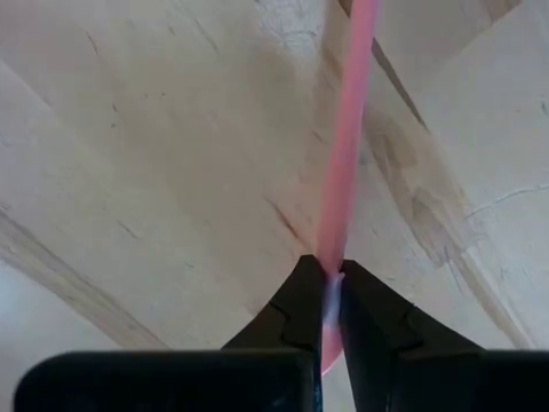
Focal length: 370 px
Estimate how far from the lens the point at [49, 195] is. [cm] 12 centimeters
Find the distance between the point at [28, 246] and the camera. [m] 0.12 meters
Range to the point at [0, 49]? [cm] 10 centimeters
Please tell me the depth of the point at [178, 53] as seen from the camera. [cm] 11 centimeters
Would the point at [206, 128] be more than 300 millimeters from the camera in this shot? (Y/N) N
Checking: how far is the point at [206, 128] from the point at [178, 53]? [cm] 2 centimeters
